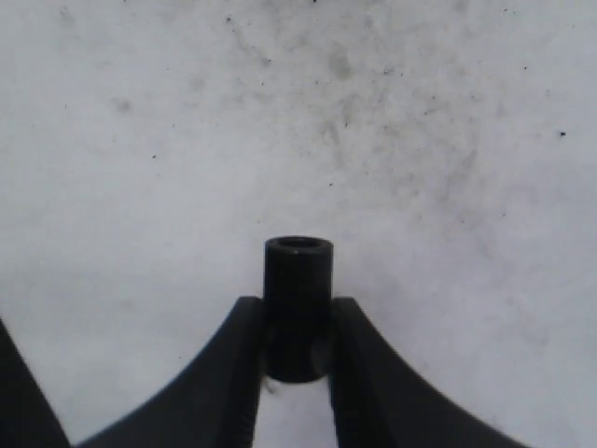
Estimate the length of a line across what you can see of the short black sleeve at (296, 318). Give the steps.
Actual span ≈ 3.7 cm
Edge pixels: (295, 383), (299, 236)
Span in pixels = √((299 − 295)² + (383 − 236)²) = 147 px
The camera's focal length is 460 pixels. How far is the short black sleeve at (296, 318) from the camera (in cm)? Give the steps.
Distance = focal length × actual span / span in pixels = 460 × 3.7 / 147 = 11.6 cm
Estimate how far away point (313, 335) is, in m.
0.112
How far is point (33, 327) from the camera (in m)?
0.275
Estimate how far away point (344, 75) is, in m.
0.285
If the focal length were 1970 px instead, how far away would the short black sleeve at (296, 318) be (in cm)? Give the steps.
Distance = focal length × actual span / span in pixels = 1970 × 3.7 / 147 = 49.6 cm
